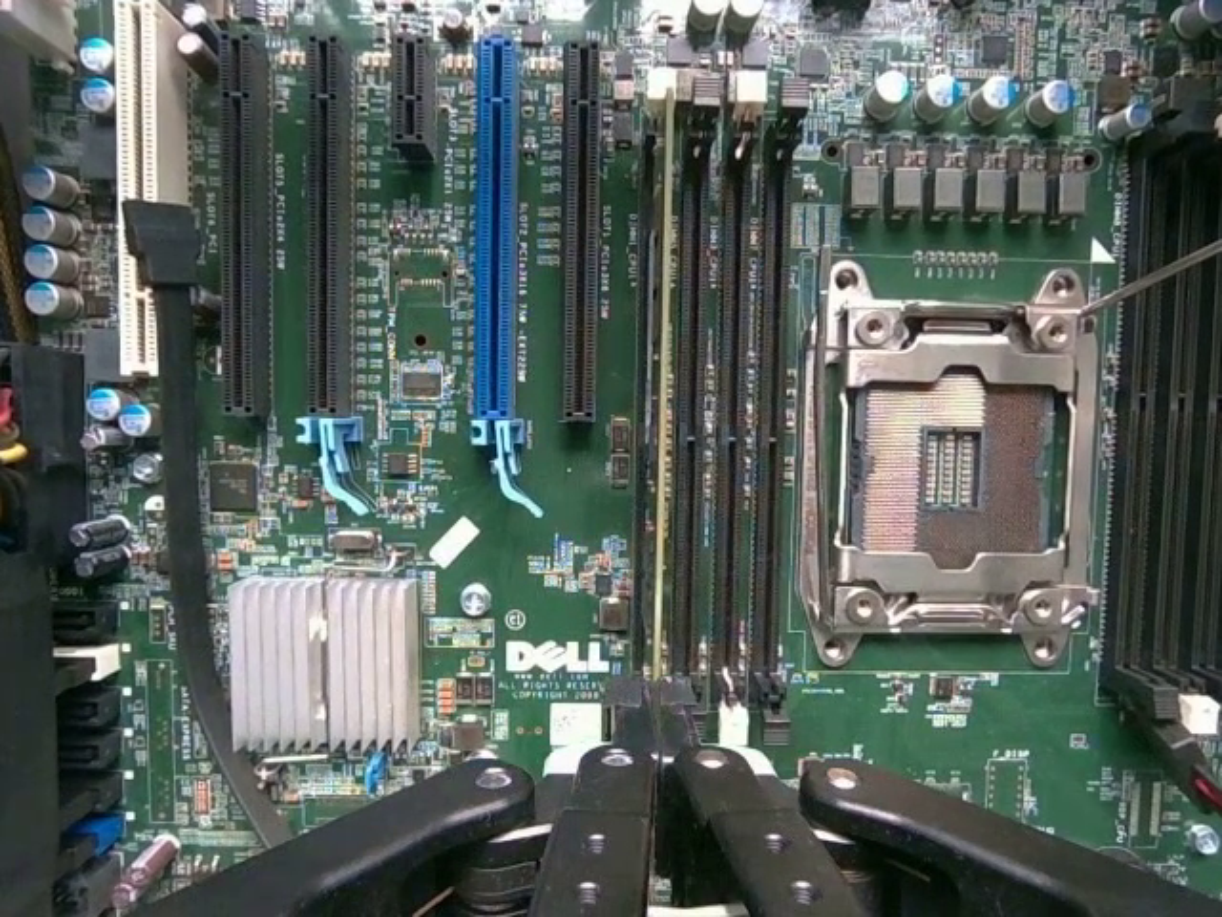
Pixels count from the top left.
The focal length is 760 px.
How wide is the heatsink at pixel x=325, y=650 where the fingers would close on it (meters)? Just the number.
0.045
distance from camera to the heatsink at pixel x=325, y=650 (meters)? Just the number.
0.184
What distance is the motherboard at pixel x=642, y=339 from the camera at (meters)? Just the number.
0.189
